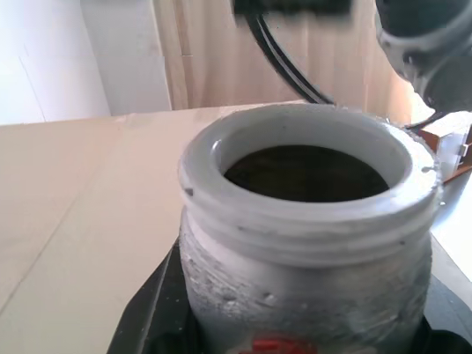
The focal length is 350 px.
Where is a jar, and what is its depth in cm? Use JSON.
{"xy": [326, 295], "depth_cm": 5.3}
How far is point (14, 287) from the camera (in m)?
0.31
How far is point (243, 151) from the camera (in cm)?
6.6
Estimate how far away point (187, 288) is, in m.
0.06
